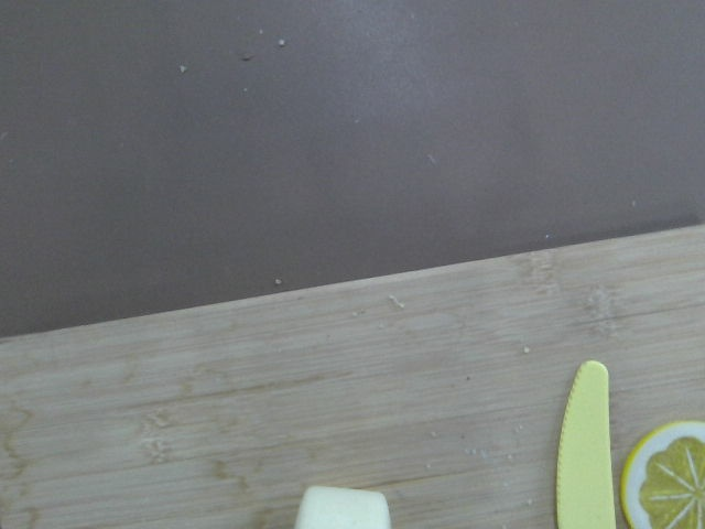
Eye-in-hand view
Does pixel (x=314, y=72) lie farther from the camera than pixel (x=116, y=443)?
yes
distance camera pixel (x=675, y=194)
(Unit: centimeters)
23.8 centimetres, roughly.
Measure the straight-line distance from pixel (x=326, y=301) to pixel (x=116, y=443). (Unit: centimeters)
roughly 10.8 centimetres
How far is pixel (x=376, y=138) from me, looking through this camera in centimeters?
Depth: 24.6 centimetres.
